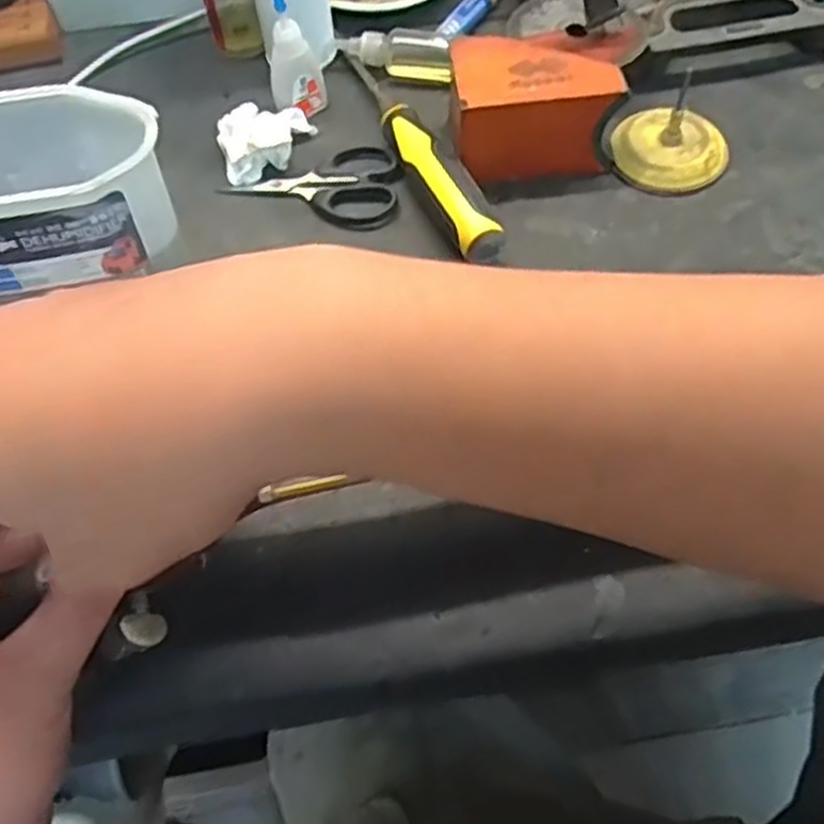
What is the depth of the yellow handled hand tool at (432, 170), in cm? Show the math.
Edge pixels: (342, 52), (494, 259)
True size parallel to the image plane: about 16.0 cm
Size in pixels = sqrt((494 - 342)^2 + (259 - 52)^2) = 257 px
Focal length: about 790 px
Depth = focal length * true size / size in pixels = 790 * 16.0 / 257 = 49.2 cm
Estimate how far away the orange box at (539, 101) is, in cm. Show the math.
Edge pixels: (452, 90), (628, 90)
True size parallel to the image plane: about 10.7 cm
Size in pixels = 628 - 452 = 176 px
Depth = focal length * true size / size in pixels = 790 * 10.7 / 176 = 48.0 cm
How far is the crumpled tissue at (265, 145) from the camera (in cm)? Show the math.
Edge pixels: (216, 131), (318, 131)
True size parallel to the image plane: about 6.4 cm
Size in pixels = 318 - 216 = 102 px
Depth = focal length * true size / size in pixels = 790 * 6.4 / 102 = 49.6 cm
